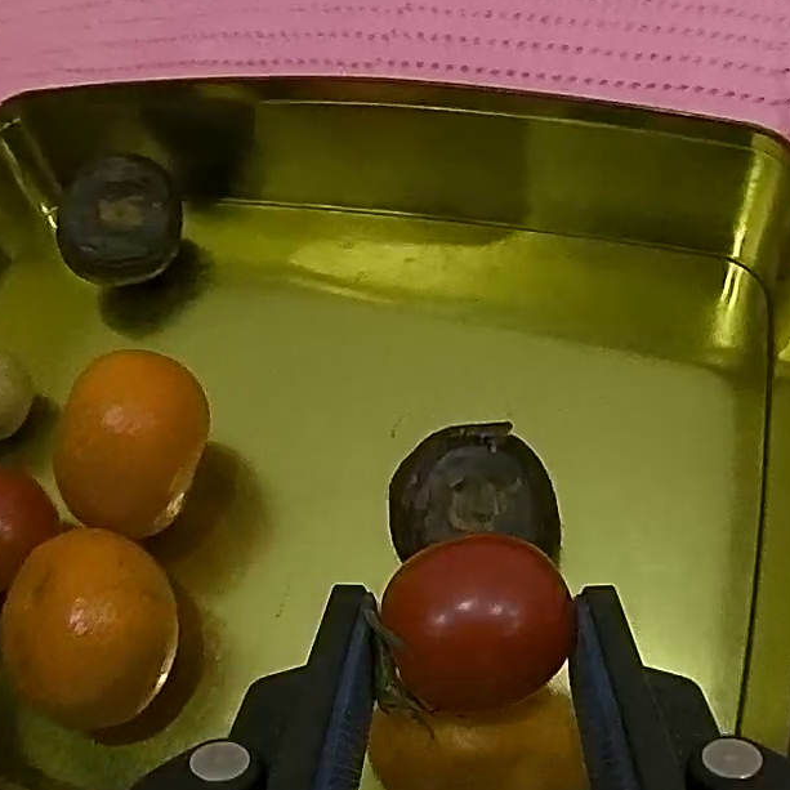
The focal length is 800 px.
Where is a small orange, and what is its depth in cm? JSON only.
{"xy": [476, 789], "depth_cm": 11.9}
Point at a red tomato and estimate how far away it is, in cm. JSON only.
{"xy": [476, 621], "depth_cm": 10.7}
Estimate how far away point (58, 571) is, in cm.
13.8
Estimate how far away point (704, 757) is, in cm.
7.7
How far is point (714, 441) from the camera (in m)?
0.181
